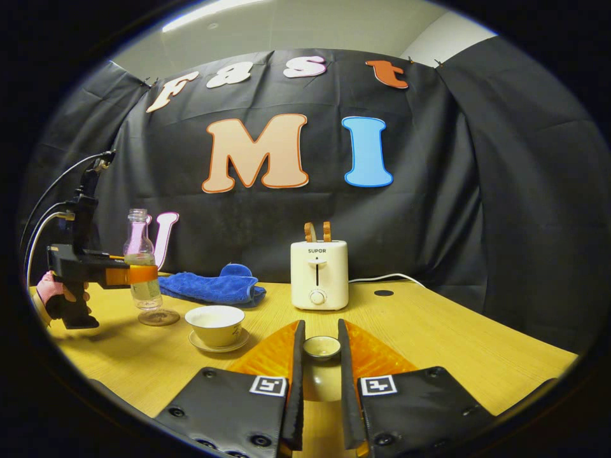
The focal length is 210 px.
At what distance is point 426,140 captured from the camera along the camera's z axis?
0.614 meters

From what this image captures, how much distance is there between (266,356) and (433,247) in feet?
2.250

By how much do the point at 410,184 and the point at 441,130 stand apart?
12.77 inches

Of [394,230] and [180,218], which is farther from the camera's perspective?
[180,218]

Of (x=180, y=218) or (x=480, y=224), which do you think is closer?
(x=480, y=224)

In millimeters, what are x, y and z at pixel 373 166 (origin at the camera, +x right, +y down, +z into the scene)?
(234, -253, 659)

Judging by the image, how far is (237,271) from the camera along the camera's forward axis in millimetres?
611

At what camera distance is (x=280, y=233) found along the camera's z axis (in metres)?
0.721

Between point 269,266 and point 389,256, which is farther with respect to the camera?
point 269,266

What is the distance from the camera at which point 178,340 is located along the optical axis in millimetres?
246

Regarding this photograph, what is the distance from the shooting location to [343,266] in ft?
1.411

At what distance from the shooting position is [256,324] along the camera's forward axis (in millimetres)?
355

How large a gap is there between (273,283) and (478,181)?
35.02 inches

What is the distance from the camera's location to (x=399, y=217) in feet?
2.071

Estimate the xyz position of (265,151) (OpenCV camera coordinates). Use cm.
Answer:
(-14.9, -31.8, 68.6)

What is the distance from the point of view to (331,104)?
679 millimetres

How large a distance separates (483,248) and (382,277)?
39.7 centimetres

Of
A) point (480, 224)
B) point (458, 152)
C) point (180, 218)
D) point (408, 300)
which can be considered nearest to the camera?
point (408, 300)

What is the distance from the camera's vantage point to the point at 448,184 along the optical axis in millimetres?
579

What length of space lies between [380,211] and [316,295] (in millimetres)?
399

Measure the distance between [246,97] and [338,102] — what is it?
1.307 ft

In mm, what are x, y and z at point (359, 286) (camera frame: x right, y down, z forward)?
(179, 218, 636)

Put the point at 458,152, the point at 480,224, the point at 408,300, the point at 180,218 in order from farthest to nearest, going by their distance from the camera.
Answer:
the point at 180,218 → the point at 458,152 → the point at 480,224 → the point at 408,300
